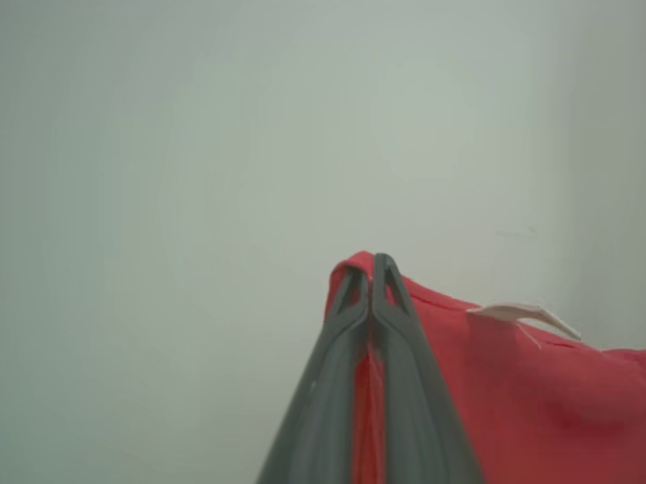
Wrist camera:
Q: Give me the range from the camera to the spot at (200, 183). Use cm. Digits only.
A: 43.1
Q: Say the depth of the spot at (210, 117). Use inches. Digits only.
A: 17.5
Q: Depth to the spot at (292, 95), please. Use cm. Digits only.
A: 46.0
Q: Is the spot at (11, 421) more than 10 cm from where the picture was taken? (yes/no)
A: yes
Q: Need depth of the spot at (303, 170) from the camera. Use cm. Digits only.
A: 45.4
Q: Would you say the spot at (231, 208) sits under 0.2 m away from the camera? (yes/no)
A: no
